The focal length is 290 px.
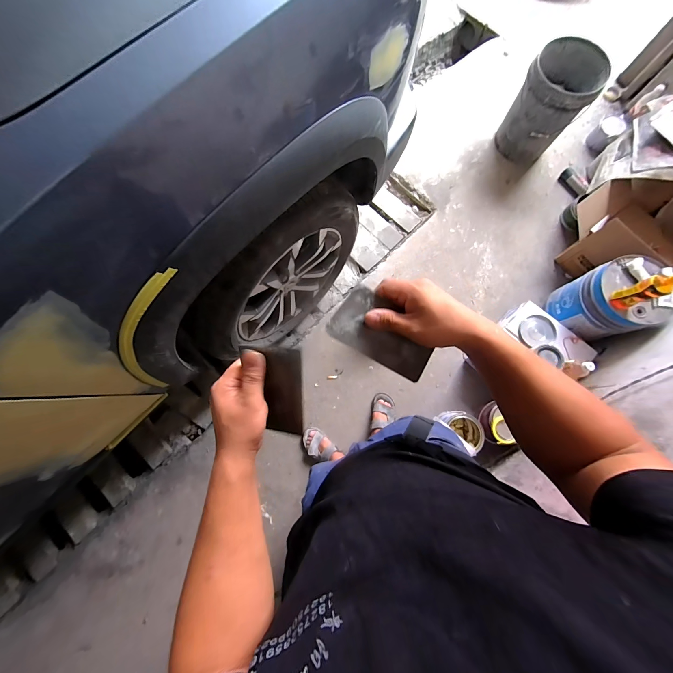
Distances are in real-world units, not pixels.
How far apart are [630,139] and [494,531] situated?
1.849m

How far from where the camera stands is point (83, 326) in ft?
1.566

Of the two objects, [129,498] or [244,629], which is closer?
[244,629]

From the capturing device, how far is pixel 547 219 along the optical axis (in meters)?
1.498

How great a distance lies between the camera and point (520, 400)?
327 mm

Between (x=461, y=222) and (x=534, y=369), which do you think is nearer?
(x=534, y=369)

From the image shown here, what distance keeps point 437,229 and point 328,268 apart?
0.677 metres

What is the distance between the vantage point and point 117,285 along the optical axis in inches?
18.99

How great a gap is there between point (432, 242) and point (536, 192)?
0.645 m

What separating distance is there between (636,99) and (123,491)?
3.250 m

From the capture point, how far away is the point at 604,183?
4.139ft

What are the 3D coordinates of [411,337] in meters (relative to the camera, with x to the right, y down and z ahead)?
(0.085, 0.001, 0.328)

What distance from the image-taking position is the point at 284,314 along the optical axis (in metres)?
1.211

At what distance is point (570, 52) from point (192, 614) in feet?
7.297

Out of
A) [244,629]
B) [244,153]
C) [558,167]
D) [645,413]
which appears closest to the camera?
[244,629]

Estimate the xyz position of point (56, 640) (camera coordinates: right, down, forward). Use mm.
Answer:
(-1123, 1221, 1164)

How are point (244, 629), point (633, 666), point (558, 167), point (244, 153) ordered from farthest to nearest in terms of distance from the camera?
1. point (558, 167)
2. point (244, 153)
3. point (244, 629)
4. point (633, 666)

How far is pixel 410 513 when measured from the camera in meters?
0.265

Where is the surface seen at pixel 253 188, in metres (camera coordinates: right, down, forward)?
(-0.151, -0.266, 0.524)

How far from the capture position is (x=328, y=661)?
0.185 metres

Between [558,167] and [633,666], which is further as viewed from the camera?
[558,167]

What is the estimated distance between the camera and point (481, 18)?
180.3 cm

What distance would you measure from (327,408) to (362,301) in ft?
3.435
